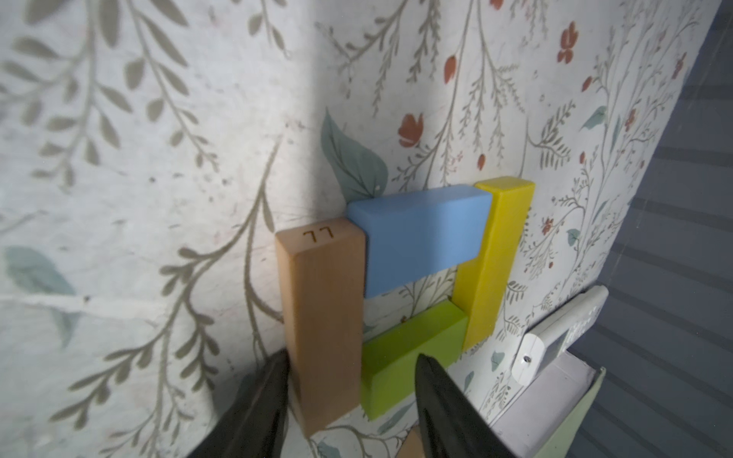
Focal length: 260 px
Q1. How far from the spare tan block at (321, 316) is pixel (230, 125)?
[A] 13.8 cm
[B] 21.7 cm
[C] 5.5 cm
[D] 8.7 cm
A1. C

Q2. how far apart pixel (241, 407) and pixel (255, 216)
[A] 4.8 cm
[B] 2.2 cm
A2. A

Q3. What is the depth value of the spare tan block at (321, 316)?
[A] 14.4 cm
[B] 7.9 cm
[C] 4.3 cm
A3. B

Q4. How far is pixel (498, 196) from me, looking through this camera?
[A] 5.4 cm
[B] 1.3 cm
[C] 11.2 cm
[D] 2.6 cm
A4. C

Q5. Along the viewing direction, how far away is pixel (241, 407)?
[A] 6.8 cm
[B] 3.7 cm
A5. A

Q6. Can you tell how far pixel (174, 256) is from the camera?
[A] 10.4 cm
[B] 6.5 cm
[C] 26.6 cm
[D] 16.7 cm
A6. B

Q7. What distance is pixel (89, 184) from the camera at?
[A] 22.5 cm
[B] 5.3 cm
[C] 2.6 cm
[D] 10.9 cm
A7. B

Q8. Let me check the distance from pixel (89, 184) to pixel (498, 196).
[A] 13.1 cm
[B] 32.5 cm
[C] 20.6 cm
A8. A

